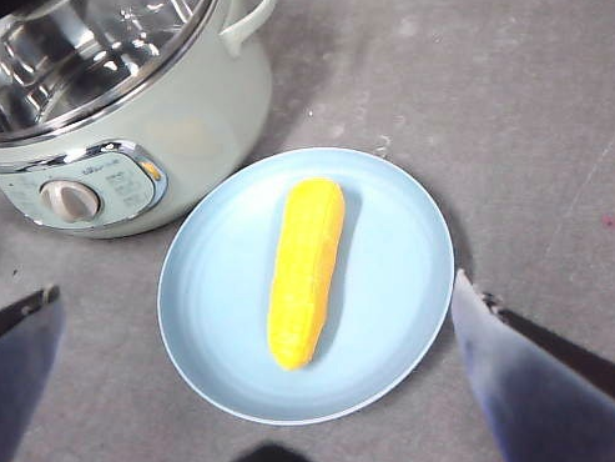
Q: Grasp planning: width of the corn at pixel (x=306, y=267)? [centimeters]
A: approx. 3.8 centimeters
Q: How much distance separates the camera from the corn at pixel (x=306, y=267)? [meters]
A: approx. 0.349 meters
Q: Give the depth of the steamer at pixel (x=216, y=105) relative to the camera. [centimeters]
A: approx. 39.8 centimeters
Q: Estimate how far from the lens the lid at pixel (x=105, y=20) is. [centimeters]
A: approx. 51.8 centimeters
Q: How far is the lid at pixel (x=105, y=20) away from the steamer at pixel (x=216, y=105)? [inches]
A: approx. 7.5 inches
